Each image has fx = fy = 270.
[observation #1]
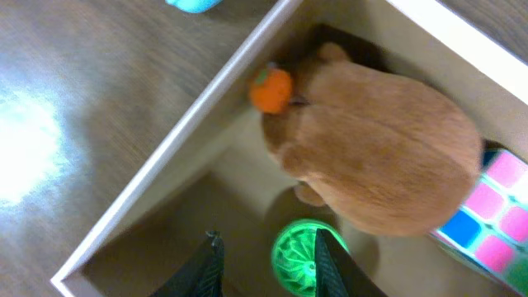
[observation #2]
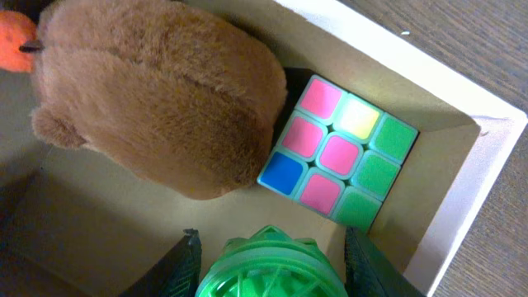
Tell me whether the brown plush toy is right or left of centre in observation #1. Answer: right
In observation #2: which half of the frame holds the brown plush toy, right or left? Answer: left
